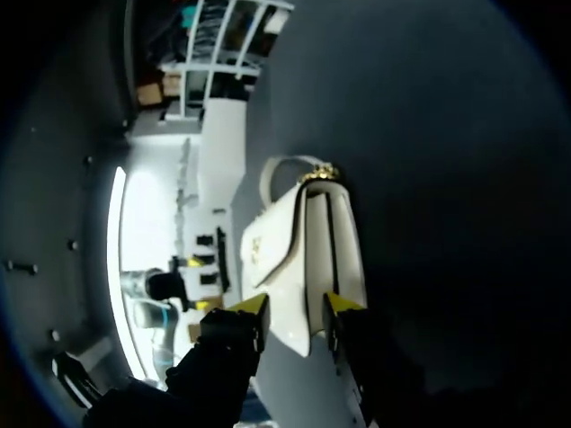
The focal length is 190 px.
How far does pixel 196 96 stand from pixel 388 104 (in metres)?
3.83

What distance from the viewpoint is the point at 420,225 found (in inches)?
3.72

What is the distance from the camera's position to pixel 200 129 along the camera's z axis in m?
2.94

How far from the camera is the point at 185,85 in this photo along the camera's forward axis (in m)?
2.17

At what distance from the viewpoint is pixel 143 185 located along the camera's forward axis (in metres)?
2.55

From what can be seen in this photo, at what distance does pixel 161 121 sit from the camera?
2696 millimetres

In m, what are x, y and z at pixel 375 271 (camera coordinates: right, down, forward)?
(0.067, 0.042, 0.126)

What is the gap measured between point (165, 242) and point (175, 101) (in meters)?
2.58

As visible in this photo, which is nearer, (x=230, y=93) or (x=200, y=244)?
(x=230, y=93)

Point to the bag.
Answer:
(308, 259)

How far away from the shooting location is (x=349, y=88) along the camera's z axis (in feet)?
0.48

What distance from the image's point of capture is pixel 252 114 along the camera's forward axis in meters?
0.51

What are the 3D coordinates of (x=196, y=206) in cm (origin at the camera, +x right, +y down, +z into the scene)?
(-102.6, -9.5, 203.6)

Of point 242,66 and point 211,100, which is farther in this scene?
point 242,66

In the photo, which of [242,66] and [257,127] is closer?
[257,127]

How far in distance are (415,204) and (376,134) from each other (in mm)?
63

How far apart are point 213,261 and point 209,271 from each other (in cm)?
61.6

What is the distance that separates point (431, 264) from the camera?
85 mm
